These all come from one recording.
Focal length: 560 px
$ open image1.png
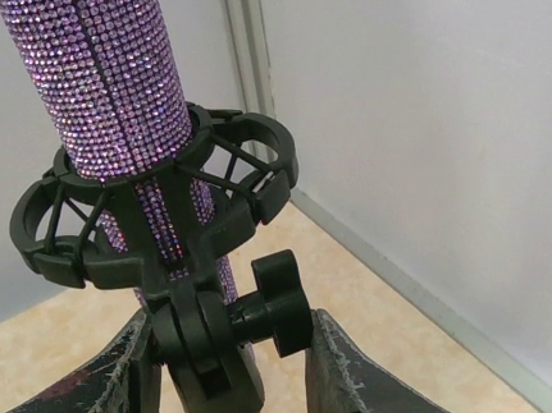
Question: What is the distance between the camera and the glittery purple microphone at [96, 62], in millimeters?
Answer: 144 mm

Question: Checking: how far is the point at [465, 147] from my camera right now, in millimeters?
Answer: 427 mm

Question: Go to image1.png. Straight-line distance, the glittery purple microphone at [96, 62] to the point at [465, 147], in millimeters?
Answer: 340 mm

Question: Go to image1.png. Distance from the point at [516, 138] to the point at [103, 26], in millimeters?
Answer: 316 mm

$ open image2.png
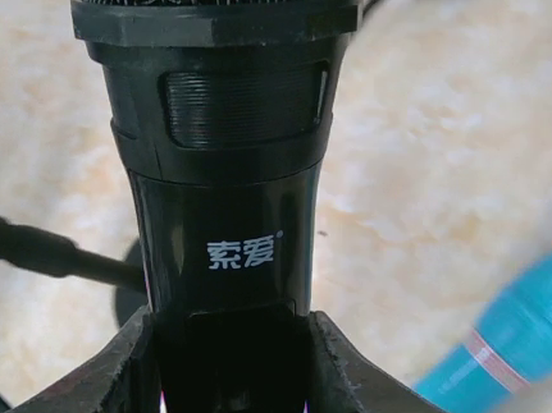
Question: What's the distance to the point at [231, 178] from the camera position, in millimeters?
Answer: 94 mm

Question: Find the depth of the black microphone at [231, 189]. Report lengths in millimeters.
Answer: 95 mm

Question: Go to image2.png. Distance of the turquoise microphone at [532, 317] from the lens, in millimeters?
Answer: 257 mm

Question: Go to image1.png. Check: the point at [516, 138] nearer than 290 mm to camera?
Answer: No

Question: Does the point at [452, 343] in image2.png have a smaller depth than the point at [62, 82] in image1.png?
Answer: No

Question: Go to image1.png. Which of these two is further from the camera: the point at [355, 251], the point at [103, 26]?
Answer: The point at [355, 251]

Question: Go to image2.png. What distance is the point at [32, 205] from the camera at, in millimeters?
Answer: 528 mm

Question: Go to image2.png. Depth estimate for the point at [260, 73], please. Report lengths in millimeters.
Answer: 87 mm

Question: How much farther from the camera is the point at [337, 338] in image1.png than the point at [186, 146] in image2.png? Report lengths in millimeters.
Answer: 26 mm

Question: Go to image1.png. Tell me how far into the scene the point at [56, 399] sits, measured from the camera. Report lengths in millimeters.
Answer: 83 mm

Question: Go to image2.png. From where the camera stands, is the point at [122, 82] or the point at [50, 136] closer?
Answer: The point at [122, 82]

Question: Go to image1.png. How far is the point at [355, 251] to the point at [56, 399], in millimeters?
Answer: 526 mm

